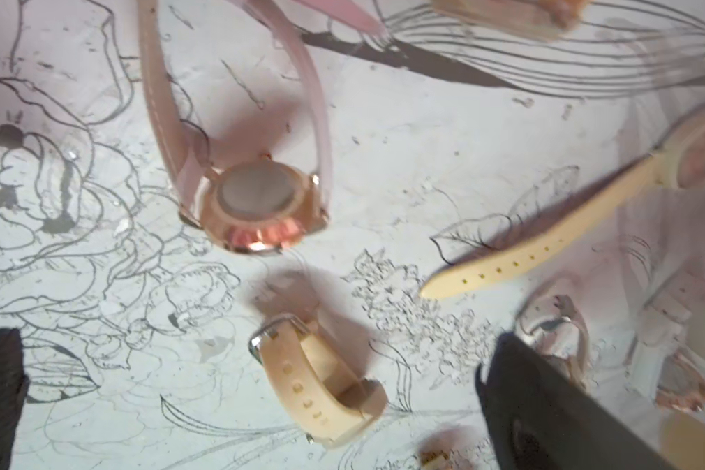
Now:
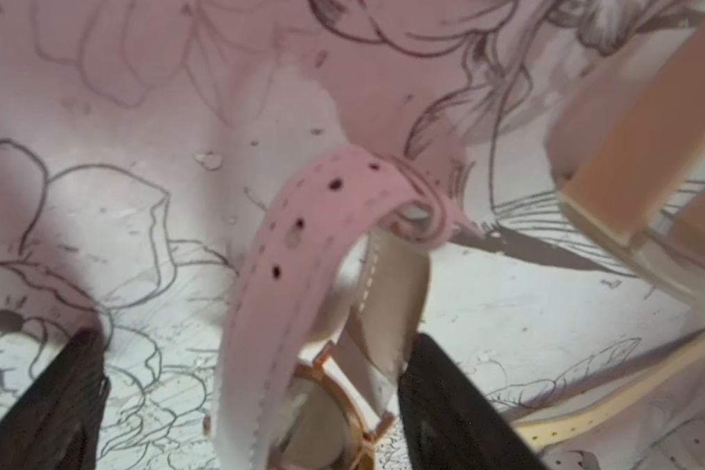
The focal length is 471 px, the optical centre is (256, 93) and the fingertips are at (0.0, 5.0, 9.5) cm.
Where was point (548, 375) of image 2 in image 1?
[500, 209]
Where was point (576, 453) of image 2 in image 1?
[553, 298]
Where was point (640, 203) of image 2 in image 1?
out of view
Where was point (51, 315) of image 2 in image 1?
[43, 131]
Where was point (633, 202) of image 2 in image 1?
out of view
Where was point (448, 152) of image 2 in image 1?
out of view
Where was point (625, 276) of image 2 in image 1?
[535, 94]
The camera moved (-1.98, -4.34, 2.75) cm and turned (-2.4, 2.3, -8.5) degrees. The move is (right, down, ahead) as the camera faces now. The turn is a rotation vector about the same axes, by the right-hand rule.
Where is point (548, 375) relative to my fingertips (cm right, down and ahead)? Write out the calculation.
Same point in image 1: (500, 209)
Lens distortion: small
Corrected for the turn = (500, 209) rotated by (2.4, -2.3, 8.5) degrees = (456, 219)
Disparity in y = 219 - 375 = -156 px
Pixels from centre = 219 - 93 = 126 px
Depth = (focal length × move down - pixels from centre × move ahead) / disparity = (471 × (-4.34) - 126 × 2.75) / (-156) = (-2044.14 - 346.5) / (-156) = -2390.64 / (-156) = 15.3 cm
Right of the camera ≈ 9.6 cm
Down from the camera ≈ 8.6 cm
From the fingertips = (right, down, depth) - fingertips = (9.6, 8.6, 15.3) - (0.0, 5.0, 9.5) = (9.6, 3.6, 5.8) cm
If I closed now, would that point be between the fingertips? no
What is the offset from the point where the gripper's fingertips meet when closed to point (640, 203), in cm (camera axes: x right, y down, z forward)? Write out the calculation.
Same point in image 1: out of view, so can't triangulate
Estimated depth ≈ 8.0 cm
Right of the camera = (x - centre x) × depth / focal length = (640 - 256) × 8.0 / 471 = 6.5 cm
Down from the camera = (y - centre y) × depth / focal length = (203 - 93) × 8.0 / 471 = 1.9 cm
From the fingertips = (right, down, depth) - fingertips = (6.5, 1.9, 8.0) - (0.0, 5.0, 9.5) = (6.5, -3.1, -1.5) cm
If I closed now, would that point be between the fingertips? no
